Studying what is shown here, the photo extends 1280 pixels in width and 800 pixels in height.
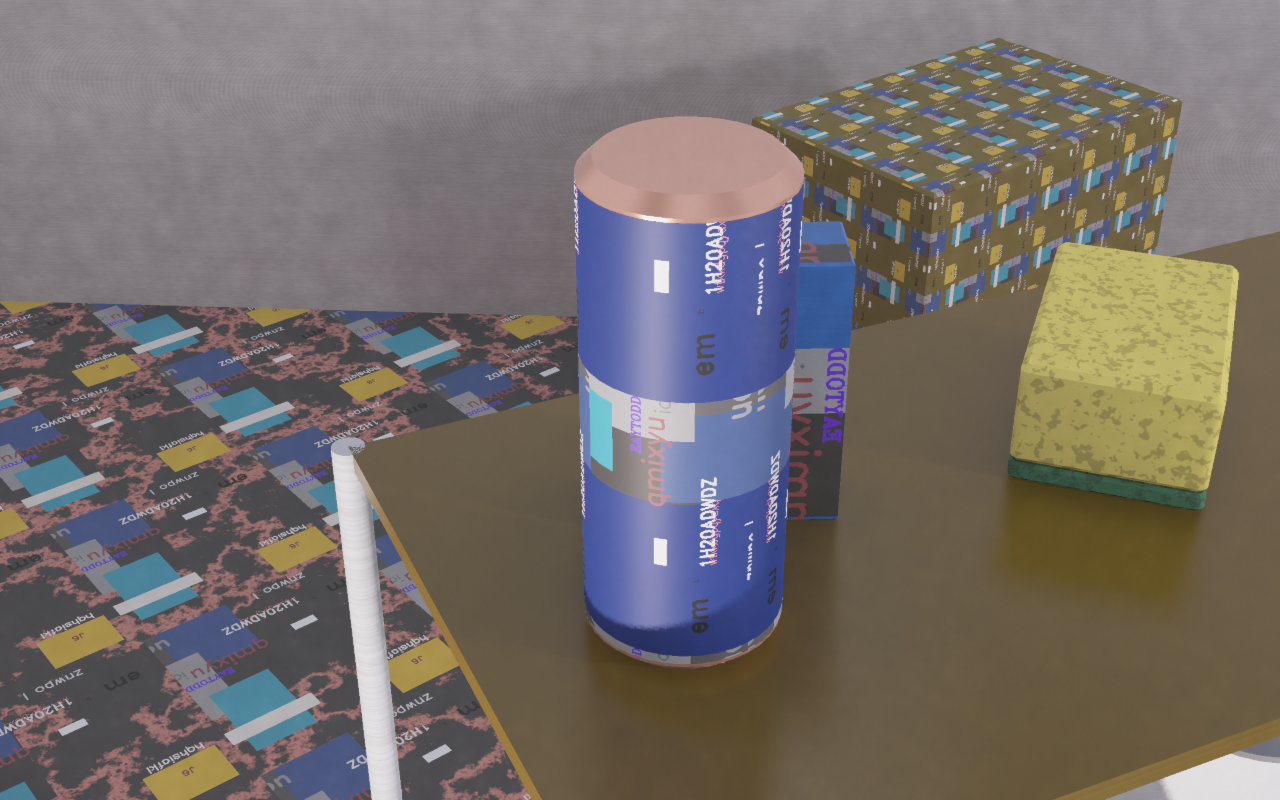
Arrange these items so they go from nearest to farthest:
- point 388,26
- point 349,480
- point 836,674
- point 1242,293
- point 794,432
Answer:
point 836,674 < point 794,432 < point 349,480 < point 1242,293 < point 388,26

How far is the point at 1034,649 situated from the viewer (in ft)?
1.454

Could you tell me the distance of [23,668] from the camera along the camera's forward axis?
2492mm

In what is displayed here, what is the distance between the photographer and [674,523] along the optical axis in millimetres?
408

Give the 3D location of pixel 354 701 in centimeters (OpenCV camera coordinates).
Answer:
(-41.1, 43.4, 242.9)

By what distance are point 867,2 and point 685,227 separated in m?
2.783

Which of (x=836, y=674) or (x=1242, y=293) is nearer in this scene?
(x=836, y=674)

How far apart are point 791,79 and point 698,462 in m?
2.801

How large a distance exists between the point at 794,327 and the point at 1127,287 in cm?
17.7

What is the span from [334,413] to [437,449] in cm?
261.9

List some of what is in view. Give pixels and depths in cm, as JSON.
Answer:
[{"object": "can", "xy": [686, 383], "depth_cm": 38.7}]

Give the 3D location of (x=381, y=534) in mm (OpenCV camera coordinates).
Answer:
(-425, 221, 2776)

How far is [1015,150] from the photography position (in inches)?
89.94

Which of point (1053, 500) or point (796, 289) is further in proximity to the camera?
point (1053, 500)

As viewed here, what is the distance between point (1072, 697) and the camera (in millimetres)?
427

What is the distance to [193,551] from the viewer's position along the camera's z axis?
2.737m

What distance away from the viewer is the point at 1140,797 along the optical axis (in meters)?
0.629

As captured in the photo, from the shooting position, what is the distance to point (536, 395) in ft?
10.333
